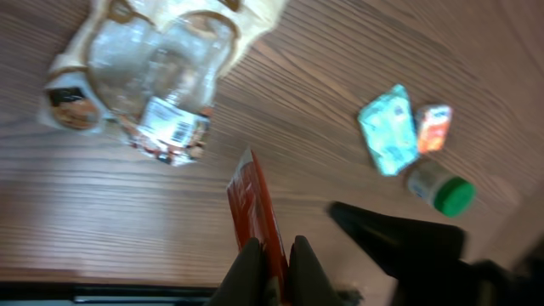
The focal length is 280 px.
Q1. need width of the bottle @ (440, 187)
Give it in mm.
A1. 61

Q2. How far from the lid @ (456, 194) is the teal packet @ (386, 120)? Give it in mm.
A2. 173

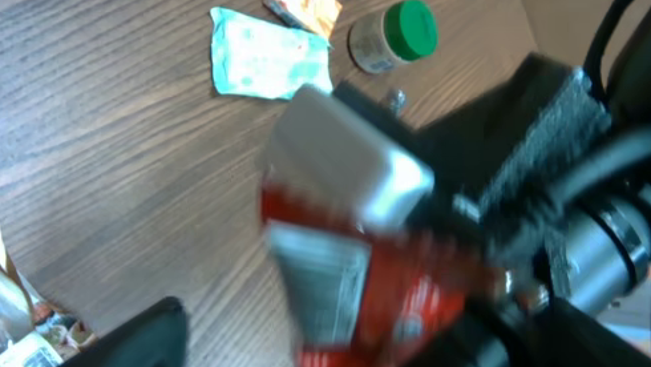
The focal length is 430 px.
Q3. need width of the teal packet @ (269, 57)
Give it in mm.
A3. 72

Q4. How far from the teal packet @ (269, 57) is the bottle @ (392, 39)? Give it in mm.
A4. 140

